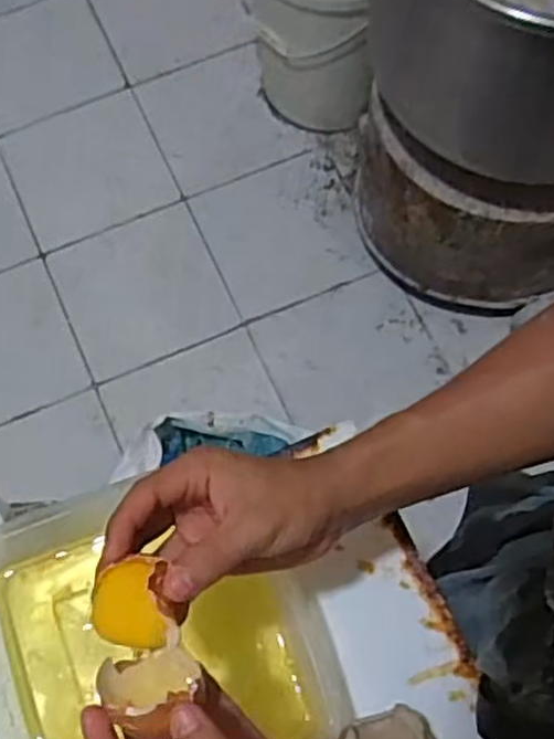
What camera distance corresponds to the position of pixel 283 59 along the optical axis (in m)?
1.49

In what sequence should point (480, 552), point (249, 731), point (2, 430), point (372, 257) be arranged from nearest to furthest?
point (249, 731)
point (480, 552)
point (2, 430)
point (372, 257)

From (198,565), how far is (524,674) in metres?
0.21

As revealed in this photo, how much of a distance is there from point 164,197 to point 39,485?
59.1 centimetres

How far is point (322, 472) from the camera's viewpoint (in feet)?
1.38

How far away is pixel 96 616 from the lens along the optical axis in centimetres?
36.1

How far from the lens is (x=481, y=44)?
0.97m

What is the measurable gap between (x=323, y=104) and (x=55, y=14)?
0.64m

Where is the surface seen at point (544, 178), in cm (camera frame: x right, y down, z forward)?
(34.9, -24.3, 111.4)

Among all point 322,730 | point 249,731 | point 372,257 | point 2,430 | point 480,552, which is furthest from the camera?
point 372,257

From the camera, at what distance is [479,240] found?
1.29 meters

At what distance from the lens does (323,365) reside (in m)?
1.47

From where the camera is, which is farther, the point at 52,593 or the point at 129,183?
the point at 129,183

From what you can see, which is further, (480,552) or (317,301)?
(317,301)

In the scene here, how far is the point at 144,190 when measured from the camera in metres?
1.57

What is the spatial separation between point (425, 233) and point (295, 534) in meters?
1.01

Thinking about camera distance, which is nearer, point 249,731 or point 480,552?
point 249,731

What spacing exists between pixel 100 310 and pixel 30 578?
103.1 cm

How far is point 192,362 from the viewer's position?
146.5 centimetres

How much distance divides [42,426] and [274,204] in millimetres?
602

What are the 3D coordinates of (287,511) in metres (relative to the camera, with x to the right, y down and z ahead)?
(0.005, 0.071, 0.395)

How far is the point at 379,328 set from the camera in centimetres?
149.1

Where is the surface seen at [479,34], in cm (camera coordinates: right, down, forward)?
(22.3, -36.3, 96.1)
